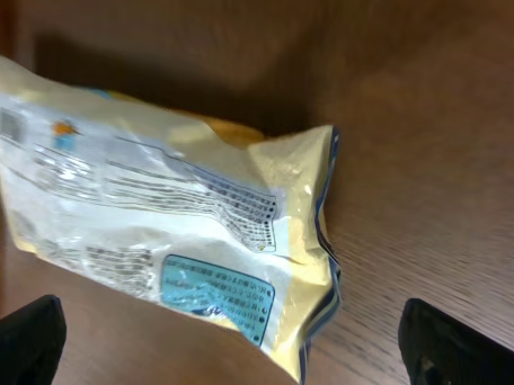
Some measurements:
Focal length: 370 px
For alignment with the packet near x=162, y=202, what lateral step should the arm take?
3.1 cm to the left
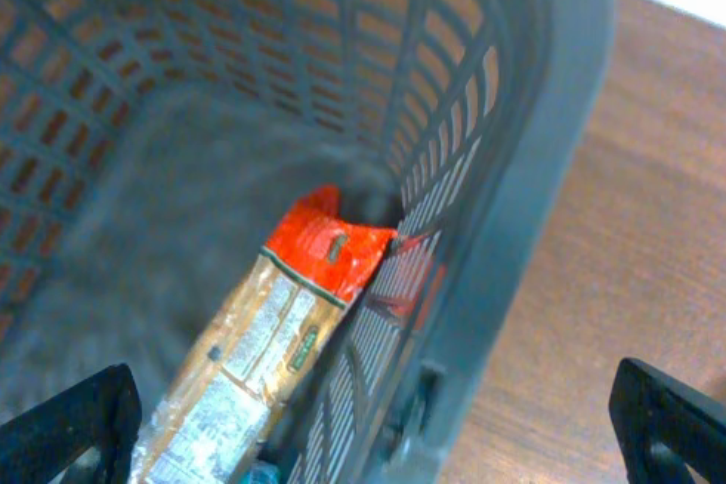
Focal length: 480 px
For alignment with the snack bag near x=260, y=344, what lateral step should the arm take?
7.8 cm to the left
